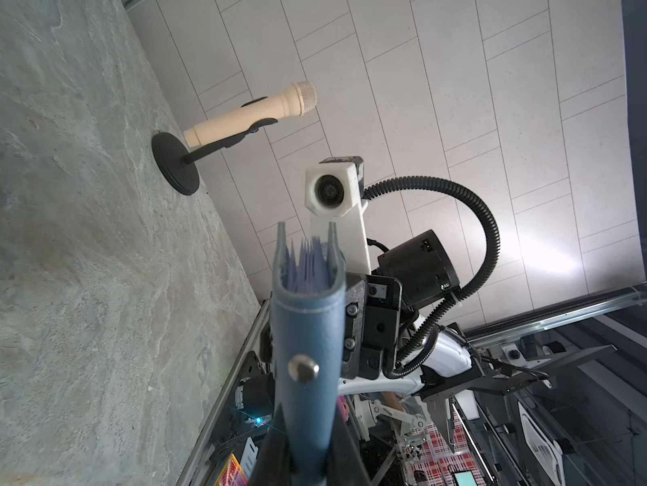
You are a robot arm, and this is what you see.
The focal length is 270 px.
### For this image, determine the depth of the spot at pixel (576,231).
A. 724 millimetres
B. 337 millimetres
A

### Give me the range from the camera to the spot at pixel (37,448).
A. 116 millimetres
B. 189 millimetres
B

### Can you measure the spot at pixel (576,231) to the spot at pixel (13,126)?
A. 283 millimetres
B. 2040 millimetres
C. 1056 millimetres
D. 546 millimetres
C

### does the spot at pixel (13,126) sit closer to the lens than the spot at pixel (509,380) does
A. No
B. Yes
B

### Measure the spot at pixel (509,380) to the spot at pixel (367,278), straight line.
A. 163 millimetres
B. 549 millimetres
C. 300 millimetres
B

